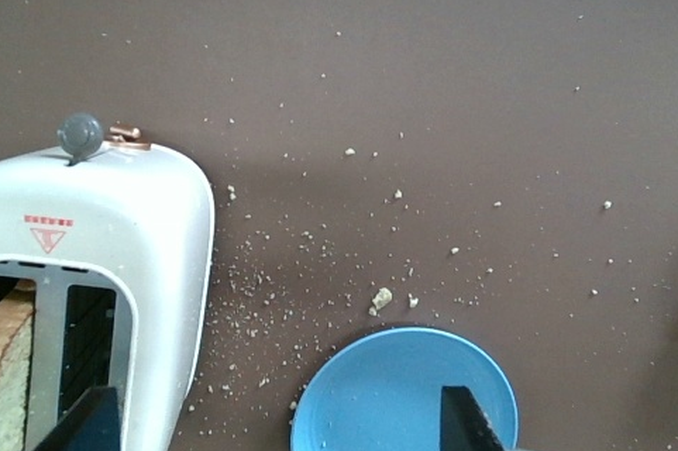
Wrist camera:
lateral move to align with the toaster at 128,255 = left: 87 mm
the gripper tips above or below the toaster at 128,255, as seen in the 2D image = below
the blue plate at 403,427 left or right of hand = right
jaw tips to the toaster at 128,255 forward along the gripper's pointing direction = 119 mm
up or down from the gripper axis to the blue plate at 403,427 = down
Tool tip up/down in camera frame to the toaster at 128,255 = up
